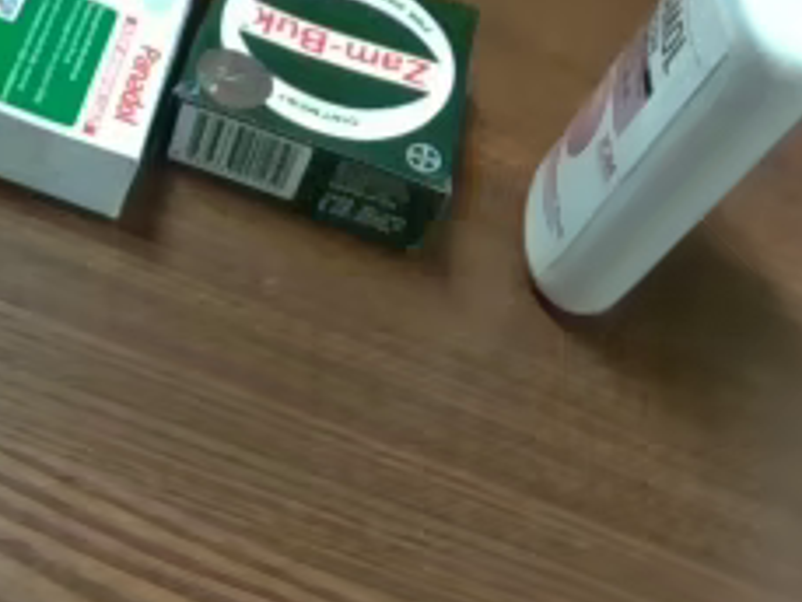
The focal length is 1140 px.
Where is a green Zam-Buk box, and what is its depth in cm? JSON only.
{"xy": [323, 78], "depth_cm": 25.7}
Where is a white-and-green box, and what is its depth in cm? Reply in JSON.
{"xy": [43, 47], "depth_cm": 23.6}
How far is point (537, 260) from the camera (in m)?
0.269
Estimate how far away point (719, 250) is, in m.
0.303
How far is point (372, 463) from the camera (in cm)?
23.7
